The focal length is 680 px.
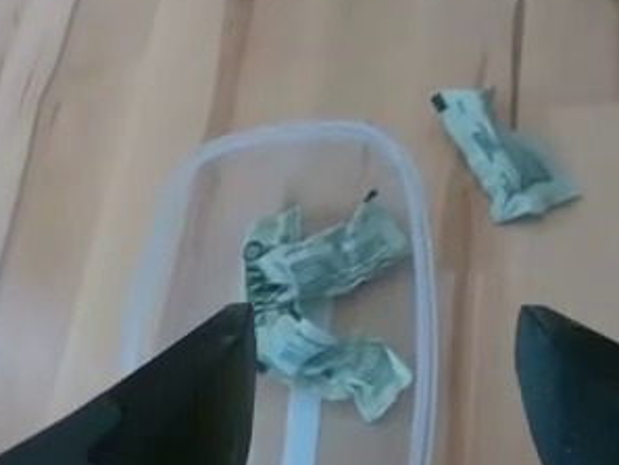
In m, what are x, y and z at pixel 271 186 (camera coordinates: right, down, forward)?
(-0.015, -0.019, 0.272)

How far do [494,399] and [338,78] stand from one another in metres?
0.141

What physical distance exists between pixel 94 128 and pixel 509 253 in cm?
19.9

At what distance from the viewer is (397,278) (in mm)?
238

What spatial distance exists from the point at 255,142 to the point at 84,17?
0.445ft

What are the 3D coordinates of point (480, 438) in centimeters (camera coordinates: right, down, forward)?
(5.4, 6.5, 21.2)

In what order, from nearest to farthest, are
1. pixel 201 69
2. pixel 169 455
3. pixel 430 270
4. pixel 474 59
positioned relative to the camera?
1. pixel 169 455
2. pixel 430 270
3. pixel 474 59
4. pixel 201 69

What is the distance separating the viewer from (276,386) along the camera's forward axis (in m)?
0.242

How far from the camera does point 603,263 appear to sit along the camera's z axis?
215 mm

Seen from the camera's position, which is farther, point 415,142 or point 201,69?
point 201,69

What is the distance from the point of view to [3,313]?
30.1cm

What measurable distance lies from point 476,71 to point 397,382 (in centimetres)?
12.0

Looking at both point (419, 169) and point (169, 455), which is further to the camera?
point (419, 169)

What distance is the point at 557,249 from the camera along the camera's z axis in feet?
0.729

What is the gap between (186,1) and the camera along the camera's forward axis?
32.4 centimetres

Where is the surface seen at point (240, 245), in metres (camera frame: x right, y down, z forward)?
(-0.027, 0.005, 0.268)

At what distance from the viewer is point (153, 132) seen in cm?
30.4

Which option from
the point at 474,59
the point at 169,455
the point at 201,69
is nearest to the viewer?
the point at 169,455

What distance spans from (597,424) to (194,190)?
0.225 m

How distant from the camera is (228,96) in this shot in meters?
0.295

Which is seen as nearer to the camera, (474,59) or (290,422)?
(290,422)

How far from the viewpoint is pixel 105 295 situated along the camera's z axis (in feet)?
0.932

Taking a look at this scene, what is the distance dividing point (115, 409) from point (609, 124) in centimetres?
20.9
